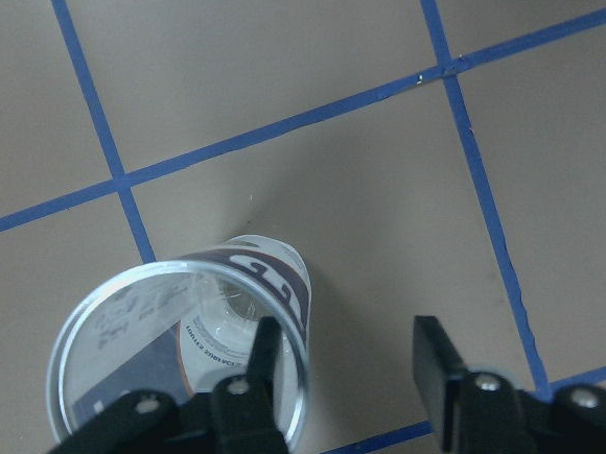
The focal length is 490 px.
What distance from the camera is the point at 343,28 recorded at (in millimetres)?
335

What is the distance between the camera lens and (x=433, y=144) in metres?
0.336

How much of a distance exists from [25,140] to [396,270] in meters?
0.281

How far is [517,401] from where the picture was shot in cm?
10.4

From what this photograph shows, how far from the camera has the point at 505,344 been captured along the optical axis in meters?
0.341

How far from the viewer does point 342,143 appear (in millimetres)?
340

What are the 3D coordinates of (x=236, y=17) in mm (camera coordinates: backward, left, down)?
(-339, 46, -145)

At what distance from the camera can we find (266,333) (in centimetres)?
14.3

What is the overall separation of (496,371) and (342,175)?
0.579 ft

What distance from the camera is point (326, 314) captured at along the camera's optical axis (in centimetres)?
34.8

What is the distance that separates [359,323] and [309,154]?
0.124m

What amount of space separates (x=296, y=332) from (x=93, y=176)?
0.818 feet

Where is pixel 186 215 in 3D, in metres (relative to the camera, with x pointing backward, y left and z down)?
(-0.351, 0.083, -0.008)

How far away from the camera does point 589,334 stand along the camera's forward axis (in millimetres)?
337

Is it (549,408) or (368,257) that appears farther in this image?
(368,257)

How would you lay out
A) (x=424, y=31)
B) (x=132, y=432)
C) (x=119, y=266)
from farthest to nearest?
(x=119, y=266), (x=424, y=31), (x=132, y=432)

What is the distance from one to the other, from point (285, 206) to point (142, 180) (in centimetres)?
10.4

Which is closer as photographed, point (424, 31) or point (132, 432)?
point (132, 432)

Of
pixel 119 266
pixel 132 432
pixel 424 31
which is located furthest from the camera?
pixel 119 266

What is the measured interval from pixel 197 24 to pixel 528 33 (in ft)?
0.741

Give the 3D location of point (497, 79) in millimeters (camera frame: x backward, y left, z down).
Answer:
(-330, -133, -100)

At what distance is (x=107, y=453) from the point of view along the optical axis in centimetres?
9.1

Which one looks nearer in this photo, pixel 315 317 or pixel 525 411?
pixel 525 411
